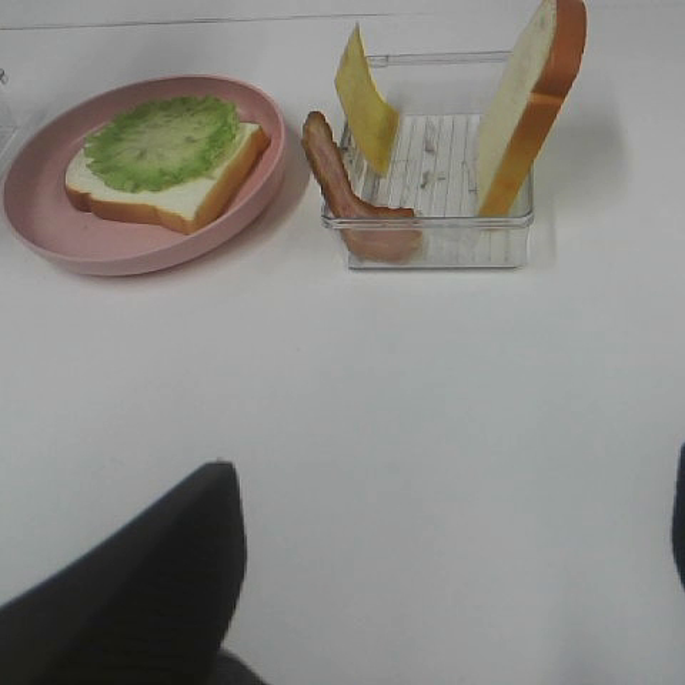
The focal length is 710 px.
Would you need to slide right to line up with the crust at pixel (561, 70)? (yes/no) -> Yes.
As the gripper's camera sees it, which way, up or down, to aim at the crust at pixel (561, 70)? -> Up.
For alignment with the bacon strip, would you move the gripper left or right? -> Left.
